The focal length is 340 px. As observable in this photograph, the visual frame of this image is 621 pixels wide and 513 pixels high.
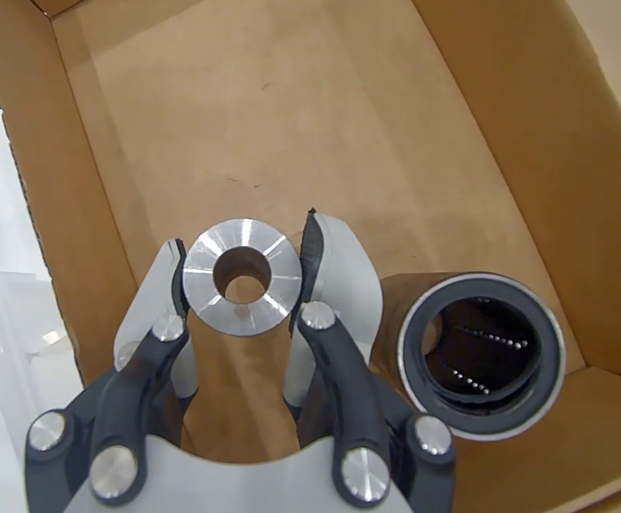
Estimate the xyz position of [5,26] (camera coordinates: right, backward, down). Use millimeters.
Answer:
(-149, -131, -114)

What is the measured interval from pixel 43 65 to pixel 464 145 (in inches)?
9.12

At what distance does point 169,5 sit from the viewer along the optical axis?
181mm

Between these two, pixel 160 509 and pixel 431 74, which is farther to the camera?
pixel 431 74

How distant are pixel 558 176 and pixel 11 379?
308 millimetres

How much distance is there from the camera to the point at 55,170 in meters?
0.136

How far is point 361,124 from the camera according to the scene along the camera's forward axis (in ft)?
0.598

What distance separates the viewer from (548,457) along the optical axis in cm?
13.9

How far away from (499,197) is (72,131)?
0.232 meters

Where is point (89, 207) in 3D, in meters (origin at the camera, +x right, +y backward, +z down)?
(-0.113, -0.155, -0.025)

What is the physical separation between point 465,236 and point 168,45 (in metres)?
0.198

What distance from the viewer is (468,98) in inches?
7.12

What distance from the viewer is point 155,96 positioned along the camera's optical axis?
0.588 feet

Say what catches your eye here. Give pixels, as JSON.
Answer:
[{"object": "shiny silver metal ring", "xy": [200, 277]}]

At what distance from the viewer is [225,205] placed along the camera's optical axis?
179 millimetres

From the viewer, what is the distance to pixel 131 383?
7.0 centimetres

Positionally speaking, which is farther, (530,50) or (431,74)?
(431,74)

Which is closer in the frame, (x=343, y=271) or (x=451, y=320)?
(x=343, y=271)
